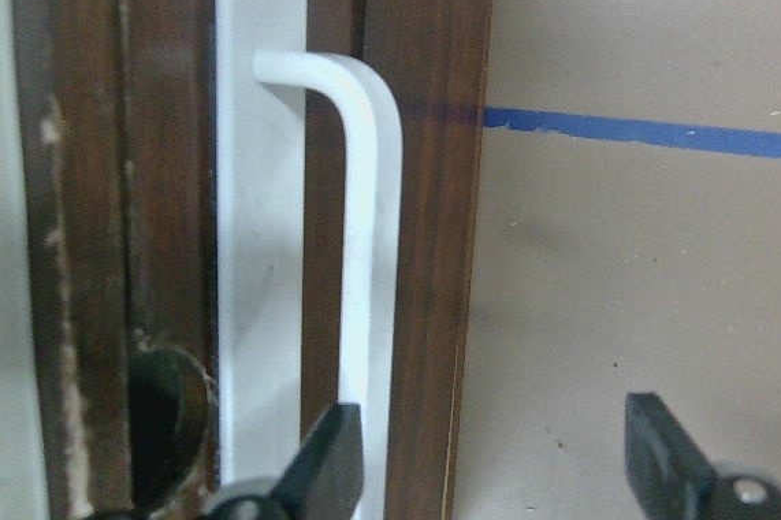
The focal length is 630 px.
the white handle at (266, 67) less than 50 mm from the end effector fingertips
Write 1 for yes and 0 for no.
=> 0
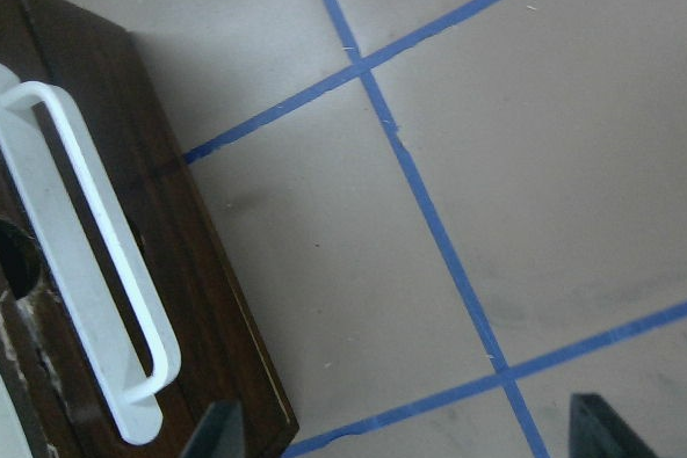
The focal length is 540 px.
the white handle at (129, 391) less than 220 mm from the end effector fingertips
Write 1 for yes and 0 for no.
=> 1
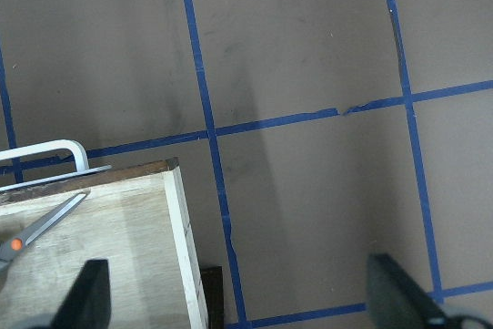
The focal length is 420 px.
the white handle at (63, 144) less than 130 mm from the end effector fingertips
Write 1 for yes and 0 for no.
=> 0
